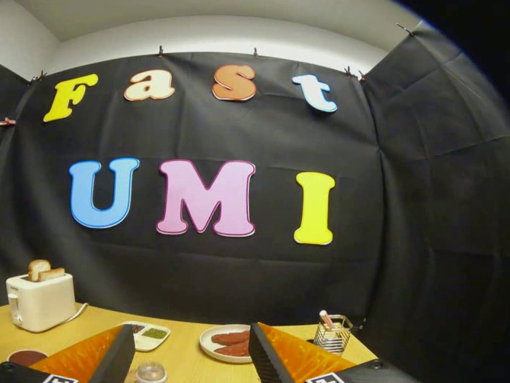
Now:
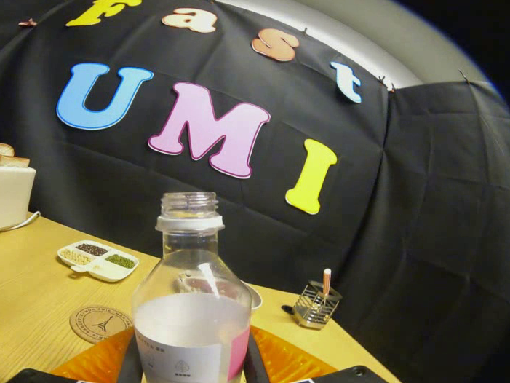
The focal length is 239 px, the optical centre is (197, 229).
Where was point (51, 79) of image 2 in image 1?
[55, 183]
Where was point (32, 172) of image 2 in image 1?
[69, 278]
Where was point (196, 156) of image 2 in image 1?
[201, 228]
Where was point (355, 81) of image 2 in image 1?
[323, 88]
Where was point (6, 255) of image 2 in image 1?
[67, 345]
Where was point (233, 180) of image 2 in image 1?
[241, 240]
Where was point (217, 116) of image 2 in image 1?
[207, 185]
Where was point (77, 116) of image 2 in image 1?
[91, 217]
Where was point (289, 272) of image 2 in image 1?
[322, 303]
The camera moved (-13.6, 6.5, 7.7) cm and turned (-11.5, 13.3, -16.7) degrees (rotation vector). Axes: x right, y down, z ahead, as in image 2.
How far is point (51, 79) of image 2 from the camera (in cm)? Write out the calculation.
In image 1: (55, 183)
Lens distortion: too large to triangulate
Estimated depth ≈ 57.6 cm
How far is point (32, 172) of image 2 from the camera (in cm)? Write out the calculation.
In image 1: (69, 278)
Lens distortion: too large to triangulate
Estimated depth ≈ 46.6 cm
